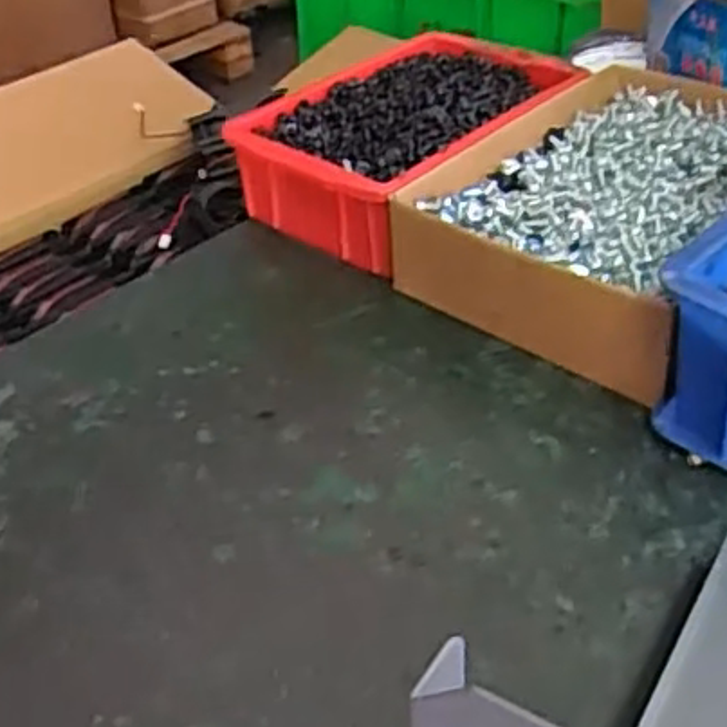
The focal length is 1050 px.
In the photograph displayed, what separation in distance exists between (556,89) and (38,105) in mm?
550

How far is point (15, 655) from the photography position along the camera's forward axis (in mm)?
383

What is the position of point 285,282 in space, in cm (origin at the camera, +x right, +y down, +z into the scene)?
(-4.2, -4.5, 57.2)

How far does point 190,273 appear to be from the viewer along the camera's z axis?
0.580 m

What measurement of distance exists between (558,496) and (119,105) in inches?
27.41

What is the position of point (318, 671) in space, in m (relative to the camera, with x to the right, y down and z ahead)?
(-0.016, 0.106, 0.376)

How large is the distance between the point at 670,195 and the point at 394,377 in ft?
0.618

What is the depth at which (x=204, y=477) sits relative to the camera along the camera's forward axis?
17.78 inches

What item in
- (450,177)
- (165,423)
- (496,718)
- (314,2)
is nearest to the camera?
(496,718)

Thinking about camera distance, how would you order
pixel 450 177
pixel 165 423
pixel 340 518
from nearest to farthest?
pixel 340 518 < pixel 165 423 < pixel 450 177

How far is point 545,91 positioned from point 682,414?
0.789ft

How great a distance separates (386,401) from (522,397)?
62 mm

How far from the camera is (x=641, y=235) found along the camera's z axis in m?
0.529

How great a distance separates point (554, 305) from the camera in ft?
1.556

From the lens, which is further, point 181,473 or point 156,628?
point 181,473

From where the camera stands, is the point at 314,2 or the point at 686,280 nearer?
the point at 686,280

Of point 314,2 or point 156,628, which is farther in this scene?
point 314,2

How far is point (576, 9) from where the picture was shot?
979 millimetres

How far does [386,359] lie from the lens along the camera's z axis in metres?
0.505

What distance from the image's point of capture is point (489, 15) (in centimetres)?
102.0

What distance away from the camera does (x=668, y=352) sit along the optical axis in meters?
0.442

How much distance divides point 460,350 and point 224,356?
0.116 metres

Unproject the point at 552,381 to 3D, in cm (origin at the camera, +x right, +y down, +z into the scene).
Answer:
(8.8, 0.8, 49.0)
